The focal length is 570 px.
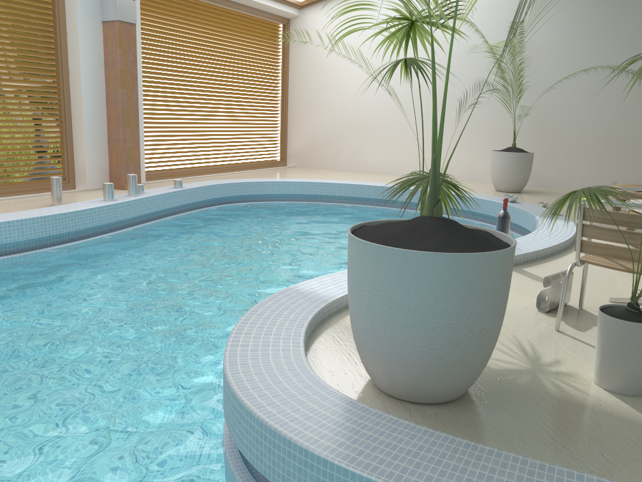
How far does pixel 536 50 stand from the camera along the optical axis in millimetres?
9501

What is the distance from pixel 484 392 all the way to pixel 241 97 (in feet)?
31.2

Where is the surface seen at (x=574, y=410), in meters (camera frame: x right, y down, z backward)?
(1.00, 0.66, -2.22)

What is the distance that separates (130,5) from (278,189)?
128 inches

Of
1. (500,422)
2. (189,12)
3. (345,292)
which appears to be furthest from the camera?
(189,12)

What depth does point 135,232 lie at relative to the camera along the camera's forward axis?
20.8 feet

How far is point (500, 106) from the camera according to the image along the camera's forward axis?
9.93 m

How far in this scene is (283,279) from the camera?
473 centimetres

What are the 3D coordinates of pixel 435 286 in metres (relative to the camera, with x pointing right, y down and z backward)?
(0.40, 0.16, -1.98)

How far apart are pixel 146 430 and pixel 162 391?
36cm

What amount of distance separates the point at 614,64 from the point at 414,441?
9.07 meters

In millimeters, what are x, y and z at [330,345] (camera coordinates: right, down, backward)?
(47, 508, -2765)

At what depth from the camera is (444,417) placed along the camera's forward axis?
7.00 feet

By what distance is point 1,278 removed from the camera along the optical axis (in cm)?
449

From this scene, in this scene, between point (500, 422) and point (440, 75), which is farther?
point (440, 75)

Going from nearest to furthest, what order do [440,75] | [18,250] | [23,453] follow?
[23,453], [18,250], [440,75]

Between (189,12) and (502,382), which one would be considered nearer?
(502,382)

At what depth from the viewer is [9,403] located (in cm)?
262

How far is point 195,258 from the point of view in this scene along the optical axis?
5302 millimetres

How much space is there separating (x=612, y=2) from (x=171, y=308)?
856 centimetres

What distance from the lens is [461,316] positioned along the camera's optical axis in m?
2.01

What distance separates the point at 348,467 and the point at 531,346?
59.8 inches

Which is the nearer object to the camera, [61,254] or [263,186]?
[61,254]
